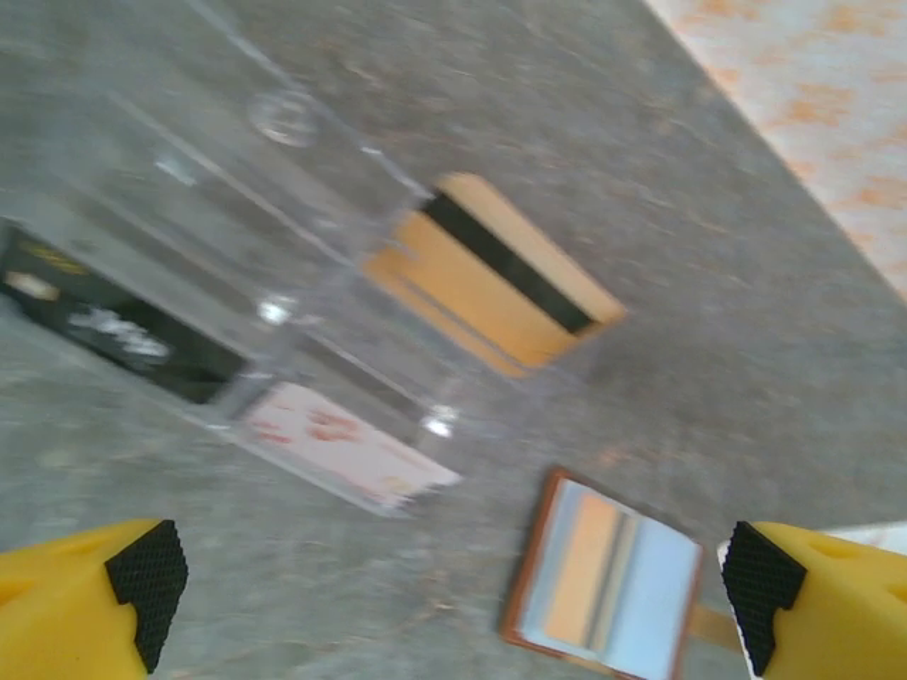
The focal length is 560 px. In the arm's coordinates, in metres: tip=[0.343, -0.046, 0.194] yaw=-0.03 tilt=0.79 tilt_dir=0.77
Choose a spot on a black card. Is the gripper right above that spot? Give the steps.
Black card: pixel (67, 298)
Where the gripper would land: (221, 452)
Error right in the picture ~ -0.059 m
Error up in the picture ~ 0.061 m
Picture right, in the arm's axes = (cos(yaw), sin(yaw)) = (cos(-0.03), sin(-0.03)) = (1.000, -0.030)
Picture up, in the arm's axes = (-sin(yaw), cos(yaw)) = (0.030, 1.000)
Move = error right * picture right + error up * picture up = -0.059 * (1.000, -0.030) + 0.061 * (0.030, 1.000) = (-0.057, 0.063) m
Target = tip + move = (0.343, -0.046) + (-0.057, 0.063) = (0.286, 0.017) m
Length of the move = sqrt((-0.057)**2 + 0.063**2) = 0.085 m
Lined up (within 0.02 m)? 0.085 >= 0.02, so no
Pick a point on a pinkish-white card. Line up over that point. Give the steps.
Pinkish-white card: pixel (294, 418)
Where the gripper would land: (221, 452)
Error right in the picture ~ 0.022 m
Error up in the picture ~ 0.016 m
Picture right, in the arm's axes = (cos(yaw), sin(yaw)) = (cos(-0.03), sin(-0.03)) = (1.000, -0.030)
Picture up, in the arm's axes = (-sin(yaw), cos(yaw)) = (0.030, 1.000)
Move = error right * picture right + error up * picture up = 0.022 * (1.000, -0.030) + 0.016 * (0.030, 1.000) = (0.022, 0.015) m
Target = tip + move = (0.343, -0.046) + (0.022, 0.015) = (0.365, -0.031) m
Length of the move = sqrt(0.022**2 + 0.015**2) = 0.027 m
Lined up before moving (within 0.02 m)? 0.027 >= 0.02, so no
